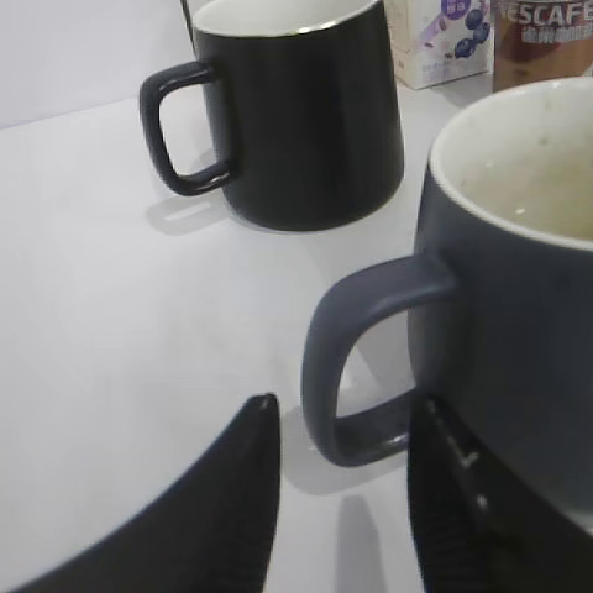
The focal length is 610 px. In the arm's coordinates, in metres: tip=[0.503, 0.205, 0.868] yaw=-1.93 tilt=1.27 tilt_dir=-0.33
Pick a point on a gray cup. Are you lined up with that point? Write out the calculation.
Gray cup: at (572, 349)
Where the gripper would land if lowered straight down: (356, 560)
Offset right in the image ≈ 0.046 m
Offset up in the image ≈ 0.010 m
Image right, in the arm's axes = (cos(yaw), sin(yaw)) = (cos(-1.93), sin(-1.93)) = (-0.352, -0.936)
Image up, in the arm's axes = (-sin(yaw), cos(yaw)) = (0.936, -0.352)
Move = offset right × image right + offset up × image up = 0.046 × (-0.352, -0.936) + 0.010 × (0.936, -0.352) = (-0.007, -0.047) m
Target = tip + move = (0.503, 0.205) + (-0.007, -0.047) = (0.496, 0.158) m
Distance to move = √((-0.007)² + (-0.047)²) = 0.048 m
Lined up (within 0.02 m)? 0.048 ≥ 0.02, so no
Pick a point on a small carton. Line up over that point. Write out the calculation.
Small carton: at (441, 37)
Where the gripper would land if lowered straight down: (356, 560)
Offset right in the image ≈ 0.063 m
Offset up in the image ≈ 0.310 m
Image right, in the arm's axes = (cos(yaw), sin(yaw)) = (cos(-1.93), sin(-1.93)) = (-0.352, -0.936)
Image up, in the arm's axes = (-sin(yaw), cos(yaw)) = (0.936, -0.352)
Move = offset right × image right + offset up × image up = 0.063 × (-0.352, -0.936) + 0.310 × (0.936, -0.352) = (0.268, -0.168) m
Target = tip + move = (0.503, 0.205) + (0.268, -0.168) = (0.771, 0.037) m
Distance to move = √(0.268² + (-0.168)²) = 0.316 m
Already lined up (within 0.02 m)? 0.316 ≥ 0.02, so no
